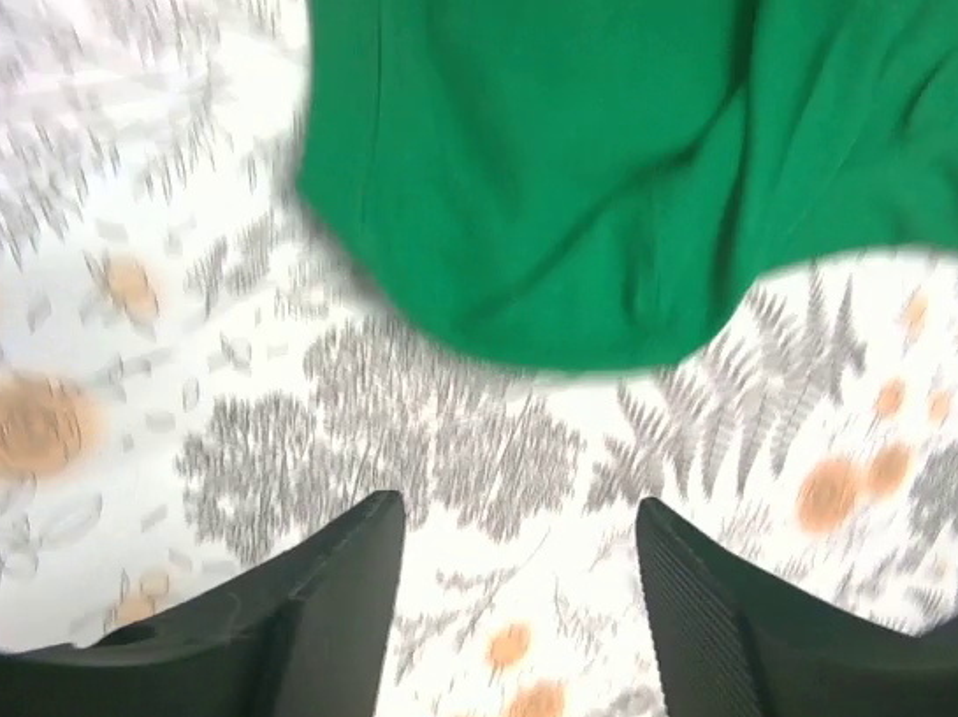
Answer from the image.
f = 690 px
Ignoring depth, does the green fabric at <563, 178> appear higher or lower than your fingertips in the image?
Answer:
In the image, the green fabric at <563, 178> appears higher than the fingertips.
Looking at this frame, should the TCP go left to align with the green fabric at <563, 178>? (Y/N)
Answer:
N
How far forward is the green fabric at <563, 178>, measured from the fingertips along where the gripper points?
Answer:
Estimated 0.133 m.
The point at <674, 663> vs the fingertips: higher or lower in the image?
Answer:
The point at <674, 663> is lower in the image.
